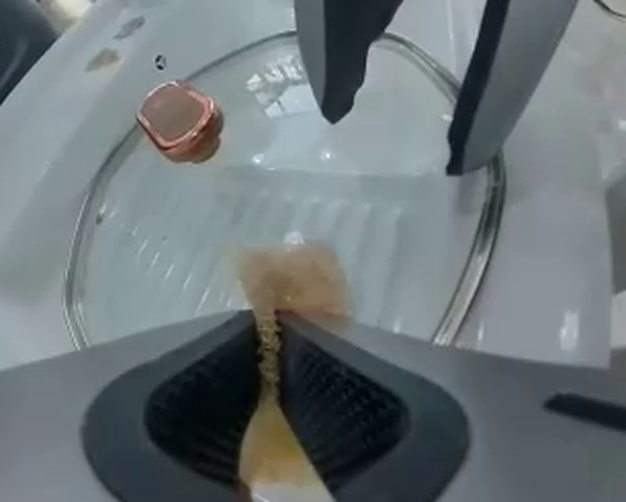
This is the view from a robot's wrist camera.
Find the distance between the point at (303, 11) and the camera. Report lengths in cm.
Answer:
10.2 cm
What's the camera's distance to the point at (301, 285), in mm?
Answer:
127 mm
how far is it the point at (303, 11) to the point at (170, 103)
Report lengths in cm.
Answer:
8.6 cm
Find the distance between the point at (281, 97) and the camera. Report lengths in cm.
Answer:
22.7 cm
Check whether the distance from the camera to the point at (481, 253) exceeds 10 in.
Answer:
no
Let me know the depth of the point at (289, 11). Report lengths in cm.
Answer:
38.8 cm
